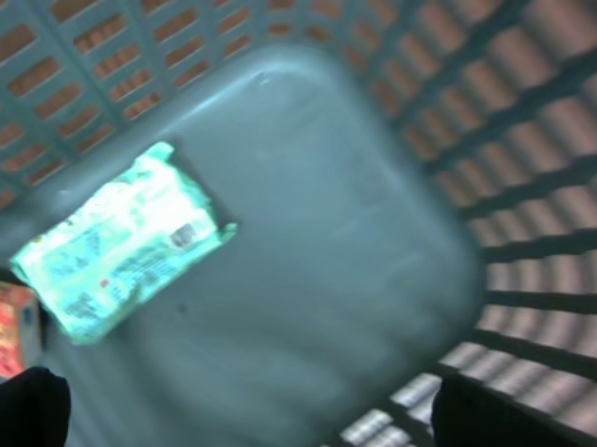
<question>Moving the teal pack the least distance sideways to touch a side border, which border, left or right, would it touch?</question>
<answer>left</answer>
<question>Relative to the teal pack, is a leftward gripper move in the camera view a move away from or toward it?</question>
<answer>toward</answer>
